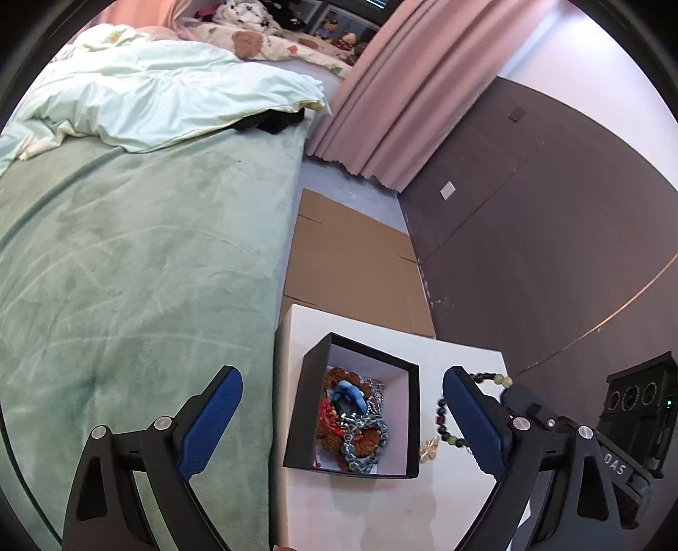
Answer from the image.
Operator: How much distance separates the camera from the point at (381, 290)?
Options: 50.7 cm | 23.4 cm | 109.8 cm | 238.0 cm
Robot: 109.8 cm
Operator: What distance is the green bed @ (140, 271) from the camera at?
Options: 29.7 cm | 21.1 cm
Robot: 21.1 cm
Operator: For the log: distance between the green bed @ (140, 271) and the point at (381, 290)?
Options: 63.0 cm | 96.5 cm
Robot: 96.5 cm
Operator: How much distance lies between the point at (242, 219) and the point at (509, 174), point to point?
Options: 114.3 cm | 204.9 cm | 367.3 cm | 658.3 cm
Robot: 114.3 cm
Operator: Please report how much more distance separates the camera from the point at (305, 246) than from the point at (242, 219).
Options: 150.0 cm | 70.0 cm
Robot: 70.0 cm
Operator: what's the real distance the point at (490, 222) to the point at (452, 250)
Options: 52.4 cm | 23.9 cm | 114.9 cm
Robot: 23.9 cm
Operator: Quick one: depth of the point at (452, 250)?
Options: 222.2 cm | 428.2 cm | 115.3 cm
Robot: 115.3 cm
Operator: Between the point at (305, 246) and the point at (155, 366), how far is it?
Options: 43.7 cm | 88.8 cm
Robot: 88.8 cm
